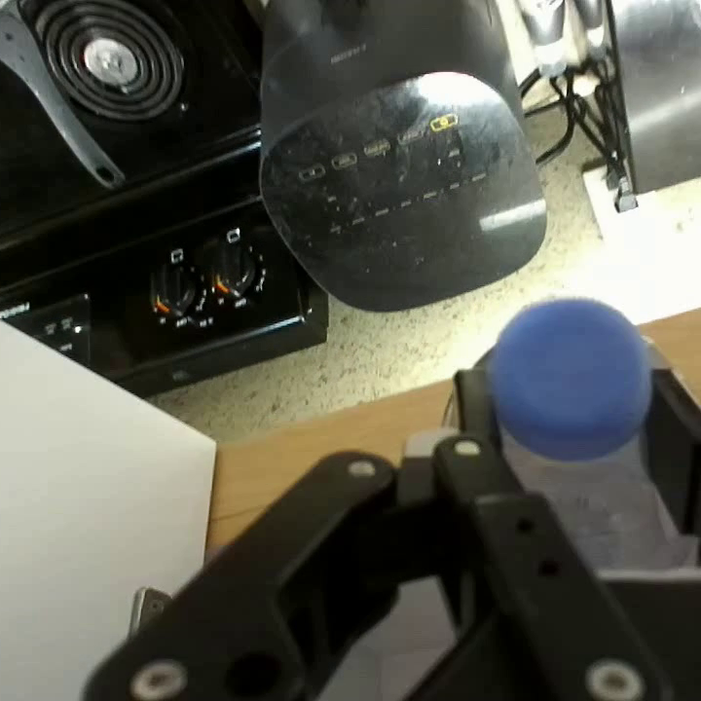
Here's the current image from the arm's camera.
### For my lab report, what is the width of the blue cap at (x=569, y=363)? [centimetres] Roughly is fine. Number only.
3

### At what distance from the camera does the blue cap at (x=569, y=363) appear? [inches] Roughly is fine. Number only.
6

